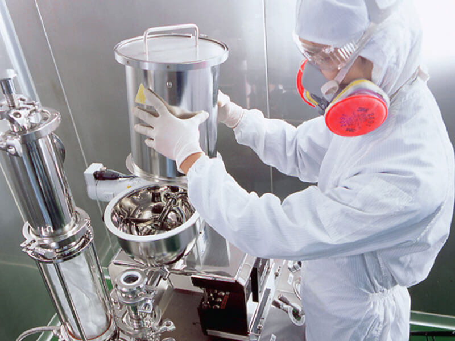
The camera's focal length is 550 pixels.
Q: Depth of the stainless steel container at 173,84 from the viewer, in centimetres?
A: 116.7cm
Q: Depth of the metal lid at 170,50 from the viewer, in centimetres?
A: 121.3cm
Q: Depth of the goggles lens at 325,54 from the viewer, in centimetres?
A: 111.2cm
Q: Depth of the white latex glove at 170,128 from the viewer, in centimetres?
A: 119.3cm
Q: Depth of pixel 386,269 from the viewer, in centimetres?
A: 121.5cm
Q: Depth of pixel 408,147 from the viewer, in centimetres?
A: 109.6cm
